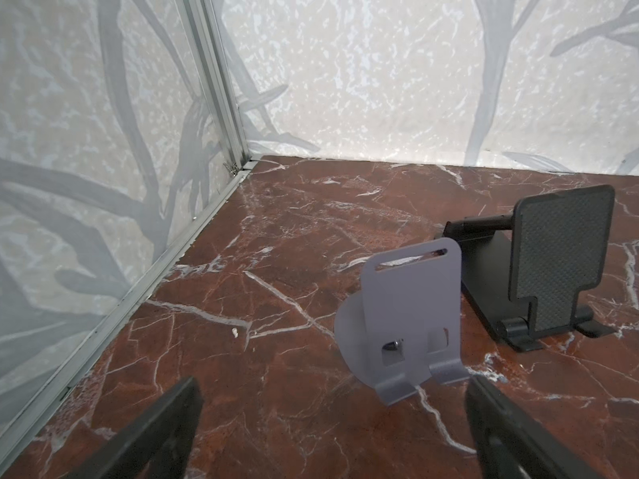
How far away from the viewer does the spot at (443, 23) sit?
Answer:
12.7 inches
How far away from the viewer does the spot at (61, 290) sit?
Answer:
10.5 inches
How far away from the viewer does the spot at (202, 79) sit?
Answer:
15.9 inches
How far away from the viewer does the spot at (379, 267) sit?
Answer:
10.0 inches
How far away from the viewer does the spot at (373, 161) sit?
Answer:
16.0 inches
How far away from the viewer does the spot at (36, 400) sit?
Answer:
9.8 inches
